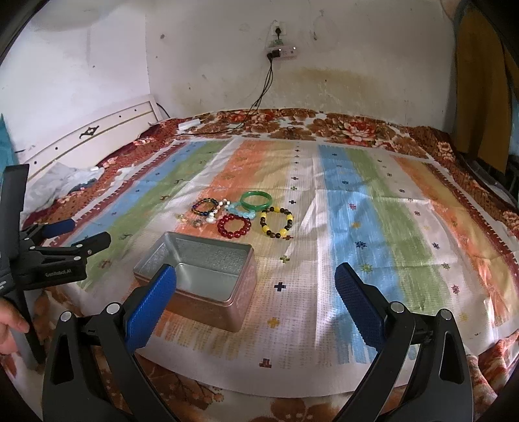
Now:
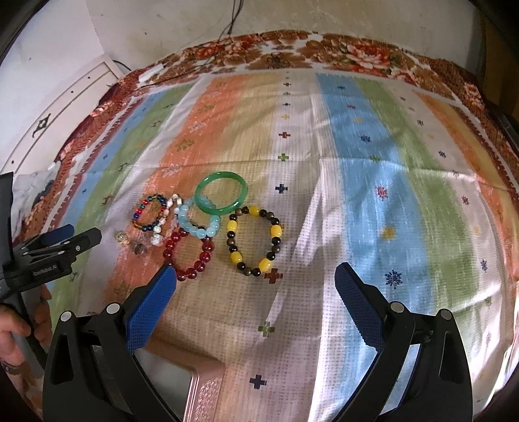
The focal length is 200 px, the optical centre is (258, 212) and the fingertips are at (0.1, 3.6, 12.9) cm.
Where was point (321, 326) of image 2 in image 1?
[317, 257]
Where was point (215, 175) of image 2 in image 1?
[252, 193]
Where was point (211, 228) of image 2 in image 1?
[250, 214]
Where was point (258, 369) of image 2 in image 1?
[279, 279]
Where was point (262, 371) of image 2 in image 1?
[283, 280]
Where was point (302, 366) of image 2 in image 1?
[308, 276]
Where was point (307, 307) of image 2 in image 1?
[308, 248]
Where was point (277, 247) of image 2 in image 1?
[290, 224]
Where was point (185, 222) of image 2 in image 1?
[234, 210]
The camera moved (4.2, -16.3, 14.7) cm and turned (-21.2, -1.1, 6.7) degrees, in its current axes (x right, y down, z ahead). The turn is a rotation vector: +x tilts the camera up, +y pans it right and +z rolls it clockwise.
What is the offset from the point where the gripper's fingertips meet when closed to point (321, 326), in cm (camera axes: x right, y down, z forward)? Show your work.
In image 1: (317, 257)
Lens distortion: too large to triangulate
Estimated depth ≈ 16.2 cm
Right of the camera ≈ 6.0 cm
Down from the camera ≈ 10.8 cm
From the fingertips = (right, down, depth) - fingertips = (6.0, 10.8, 16.2) - (0.1, 3.6, 12.9) = (5.9, 7.2, 3.3) cm
Between the fingers? no
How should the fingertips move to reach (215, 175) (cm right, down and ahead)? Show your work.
In image 1: (252, 193)
Lens distortion: small
With the camera's turn undone = (252, 193) rotated by (21.2, 1.1, -6.7) degrees = (248, 113)
Shift in y = 113 - 175 = -62 px
Pixels from centre = 113 - 212 = -99 px
Depth = (focal length * move down - pixels from centre * move ahead) / shift = (200 * (-16.3) - (-99) * 14.7) / (-62) = (-3260 - (-1455.3)) / (-62) = -1804.7 / (-62) = 29.1 cm
Right of the camera ≈ -6.4 cm
Down from the camera ≈ -5.6 cm
From the fingertips = (right, down, depth) - fingertips = (-6.4, -5.6, 29.1) - (0.1, 3.6, 12.9) = (-6.5, -9.2, 16.2) cm
Between the fingers? no
